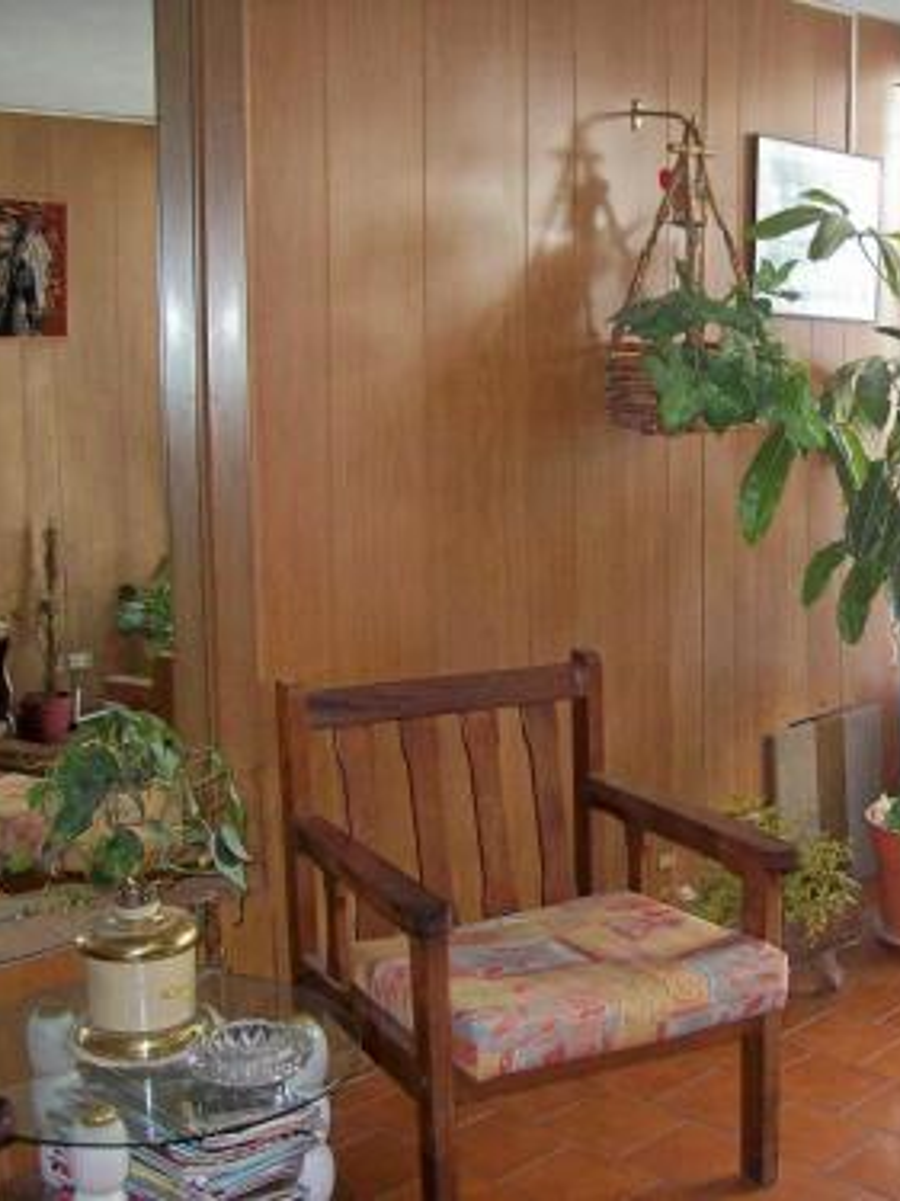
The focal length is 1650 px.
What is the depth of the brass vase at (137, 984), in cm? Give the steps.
Edges: (135, 882), (135, 1064)
Actual span: about 21.9 cm
Apparent span = 1064 - 882 = 182 px
Depth = focal length * actual span / apparent span = 1650 * 21.9 / 182 = 198.5 cm
